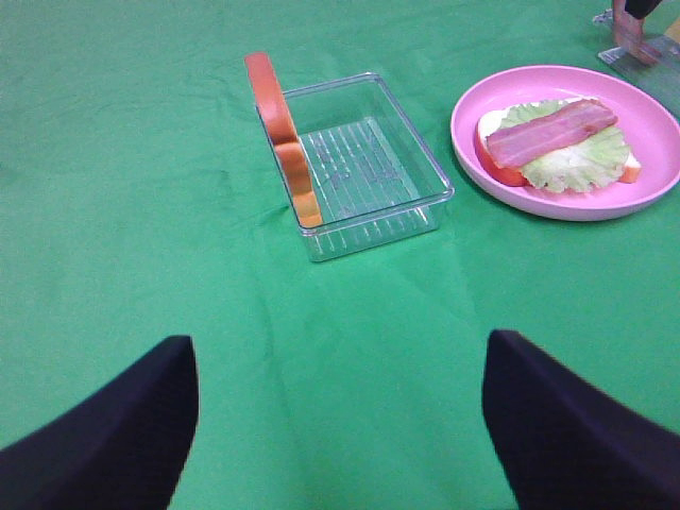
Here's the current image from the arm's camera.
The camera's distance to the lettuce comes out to 473 mm.
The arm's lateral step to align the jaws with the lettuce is 226 mm right.
